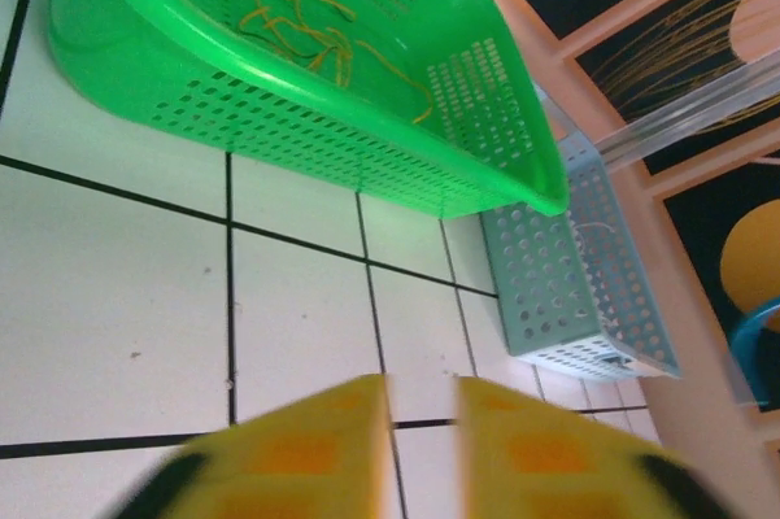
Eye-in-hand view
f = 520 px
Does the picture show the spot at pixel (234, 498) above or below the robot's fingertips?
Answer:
In the picture, the spot at pixel (234, 498) is below the robot's fingertips.
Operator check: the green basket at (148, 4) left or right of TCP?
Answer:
Should be left.
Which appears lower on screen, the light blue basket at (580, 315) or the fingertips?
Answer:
The fingertips are lower in the photo.
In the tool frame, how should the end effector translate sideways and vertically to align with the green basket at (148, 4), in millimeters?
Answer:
It's 79 millimeters left and 61 millimeters up.
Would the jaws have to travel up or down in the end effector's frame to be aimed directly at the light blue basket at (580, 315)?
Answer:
Move down.
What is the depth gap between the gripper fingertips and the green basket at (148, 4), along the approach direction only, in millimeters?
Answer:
Roughly 91 millimeters ahead of the tips.
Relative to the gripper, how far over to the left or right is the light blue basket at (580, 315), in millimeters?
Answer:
Something like 124 millimeters right.
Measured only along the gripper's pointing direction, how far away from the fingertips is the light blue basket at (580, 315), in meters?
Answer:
0.244 meters in the pointing direction.
